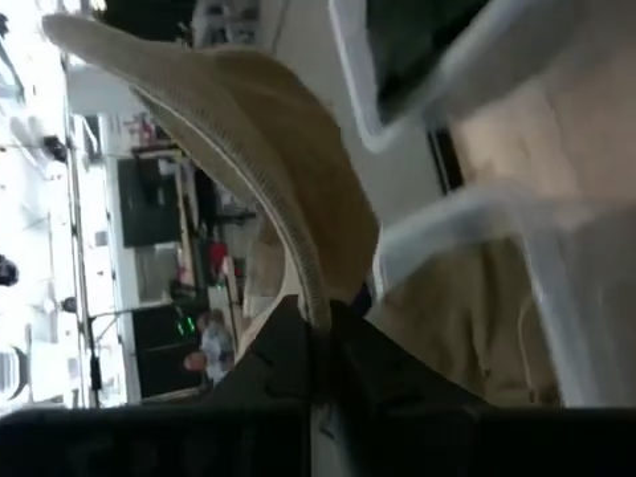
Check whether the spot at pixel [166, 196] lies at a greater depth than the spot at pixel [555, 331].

Yes.

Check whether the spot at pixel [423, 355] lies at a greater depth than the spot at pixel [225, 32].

No.

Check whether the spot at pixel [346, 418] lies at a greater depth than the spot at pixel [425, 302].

No.

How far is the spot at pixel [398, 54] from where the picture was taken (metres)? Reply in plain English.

Looking through the camera, the spot at pixel [398, 54] is about 0.360 metres away.

